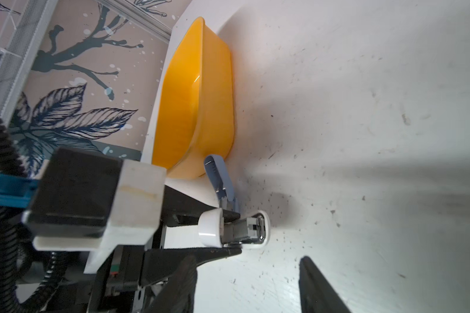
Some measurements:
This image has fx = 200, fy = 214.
- If a printer prints this photo starting from its top edge, which of the blue stapler located at column 218, row 174 or the white stapler located at column 262, row 230 gets printed first?
A) the white stapler
B) the blue stapler
- B
- Turn the image a quarter turn counterclockwise. Which of the blue stapler located at column 218, row 174 or the white stapler located at column 262, row 230 would then be further left?
A) the blue stapler
B) the white stapler
- A
